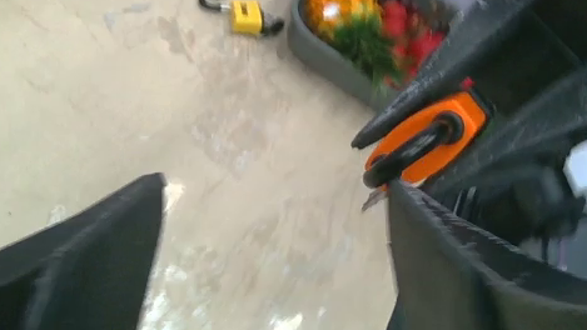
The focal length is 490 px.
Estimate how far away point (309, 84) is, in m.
0.646
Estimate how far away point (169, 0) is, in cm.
62.6
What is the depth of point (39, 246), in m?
0.090
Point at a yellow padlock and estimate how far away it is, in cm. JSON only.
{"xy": [248, 19], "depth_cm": 62.7}
